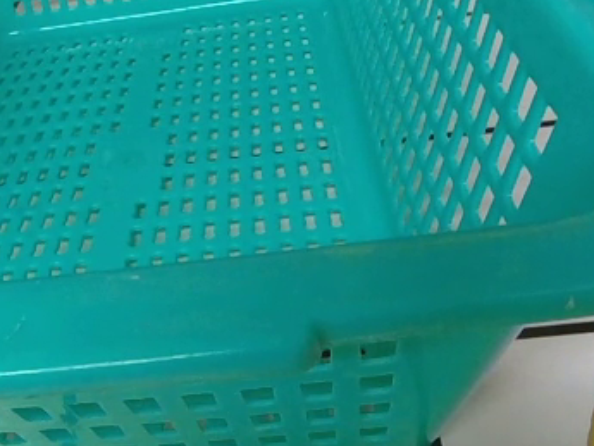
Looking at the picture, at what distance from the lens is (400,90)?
9.30 inches

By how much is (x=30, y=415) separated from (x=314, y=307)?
2.96 inches

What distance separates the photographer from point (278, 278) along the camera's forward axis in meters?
0.087

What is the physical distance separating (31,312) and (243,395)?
5.2 cm

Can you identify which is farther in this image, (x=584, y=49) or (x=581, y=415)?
(x=581, y=415)

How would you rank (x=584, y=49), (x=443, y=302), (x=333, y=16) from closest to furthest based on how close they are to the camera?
(x=443, y=302)
(x=584, y=49)
(x=333, y=16)

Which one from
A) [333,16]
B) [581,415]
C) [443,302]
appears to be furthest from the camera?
[333,16]

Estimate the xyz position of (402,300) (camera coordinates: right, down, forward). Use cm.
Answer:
(1.2, 0.9, 8.4)

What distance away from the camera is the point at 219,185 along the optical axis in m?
0.266

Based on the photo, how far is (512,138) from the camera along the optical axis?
15.5cm

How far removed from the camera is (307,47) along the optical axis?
33.6cm

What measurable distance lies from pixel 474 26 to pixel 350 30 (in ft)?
0.488

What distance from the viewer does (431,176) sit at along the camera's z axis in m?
0.204

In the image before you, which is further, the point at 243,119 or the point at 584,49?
the point at 243,119

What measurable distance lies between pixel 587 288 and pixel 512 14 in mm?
90

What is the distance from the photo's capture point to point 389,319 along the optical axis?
0.084 meters

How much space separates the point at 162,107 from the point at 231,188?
73mm

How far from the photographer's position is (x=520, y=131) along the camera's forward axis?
0.492 feet

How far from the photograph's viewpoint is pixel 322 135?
0.283 m

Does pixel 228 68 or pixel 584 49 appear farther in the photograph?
pixel 228 68

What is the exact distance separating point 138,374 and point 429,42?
0.156m

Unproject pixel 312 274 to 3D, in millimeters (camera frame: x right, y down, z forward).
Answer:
(2, 6, 88)

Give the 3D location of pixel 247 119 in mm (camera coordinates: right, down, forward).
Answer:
(-22, -46, 297)
